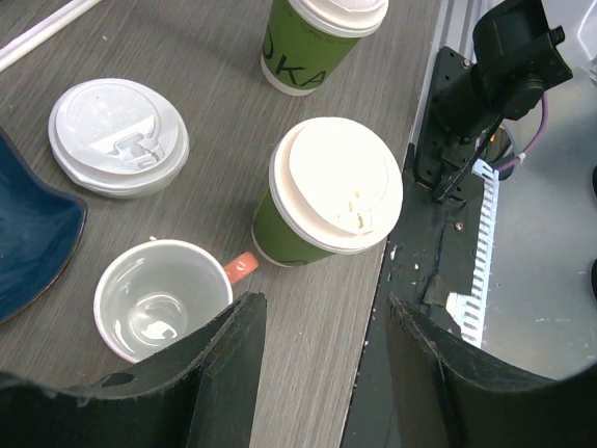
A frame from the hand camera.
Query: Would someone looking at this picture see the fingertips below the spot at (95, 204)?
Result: Yes
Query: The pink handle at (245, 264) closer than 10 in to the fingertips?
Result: Yes
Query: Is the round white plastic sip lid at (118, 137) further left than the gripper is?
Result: Yes
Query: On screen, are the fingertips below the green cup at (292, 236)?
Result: Yes
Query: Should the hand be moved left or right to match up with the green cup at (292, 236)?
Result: Left
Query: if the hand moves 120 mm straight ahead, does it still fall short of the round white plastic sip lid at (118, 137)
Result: Yes
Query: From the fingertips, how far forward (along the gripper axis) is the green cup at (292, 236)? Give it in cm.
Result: Approx. 9.1 cm
